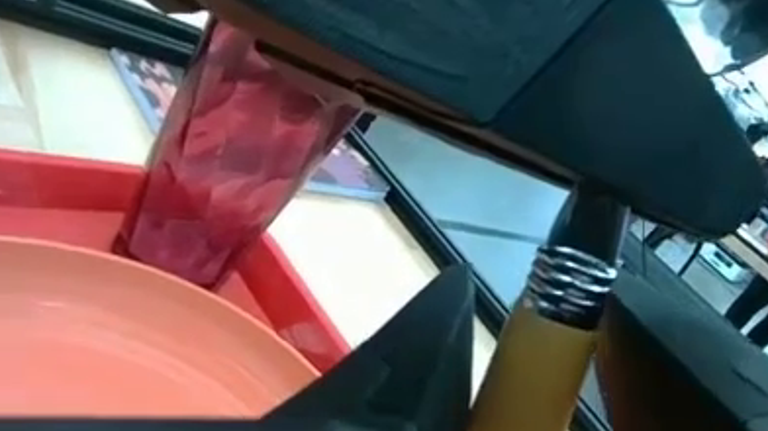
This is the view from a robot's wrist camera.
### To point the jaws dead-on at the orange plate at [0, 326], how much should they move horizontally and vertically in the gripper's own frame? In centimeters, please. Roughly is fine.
18 cm to the left, 7 cm down.

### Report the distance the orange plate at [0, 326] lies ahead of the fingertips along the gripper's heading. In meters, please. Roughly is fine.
Approximately 0.10 m.

